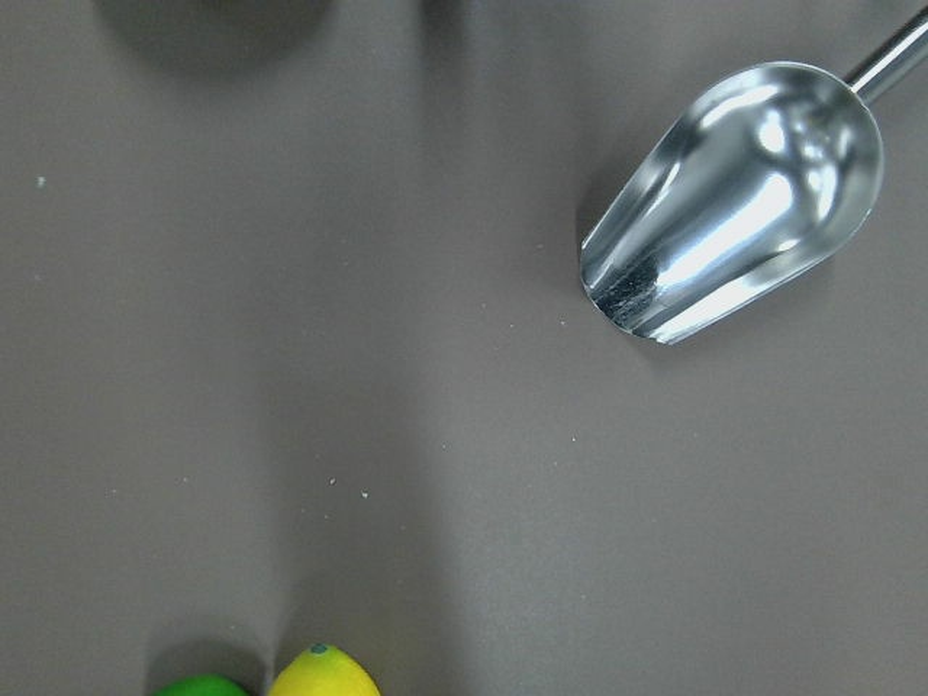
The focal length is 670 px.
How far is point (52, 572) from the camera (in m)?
0.378
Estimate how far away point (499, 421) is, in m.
0.361
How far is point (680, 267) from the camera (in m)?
0.333
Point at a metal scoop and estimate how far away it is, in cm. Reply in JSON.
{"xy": [732, 196], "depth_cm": 32.5}
